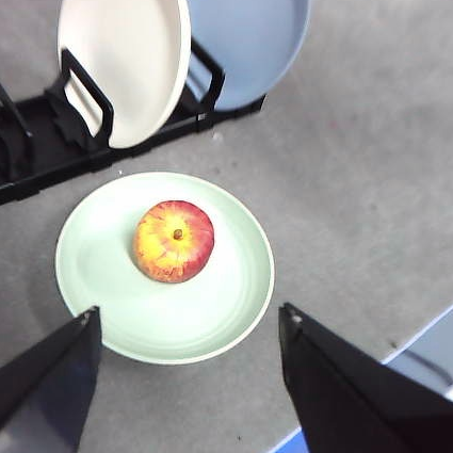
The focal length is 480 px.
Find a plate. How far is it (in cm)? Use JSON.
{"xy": [189, 321], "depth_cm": 43.0}
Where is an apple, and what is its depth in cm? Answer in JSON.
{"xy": [175, 232], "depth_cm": 40.4}
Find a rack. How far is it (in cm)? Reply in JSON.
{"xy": [35, 156], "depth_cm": 45.8}
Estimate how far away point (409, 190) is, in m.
0.574
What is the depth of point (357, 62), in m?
0.707
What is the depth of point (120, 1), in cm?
49.3
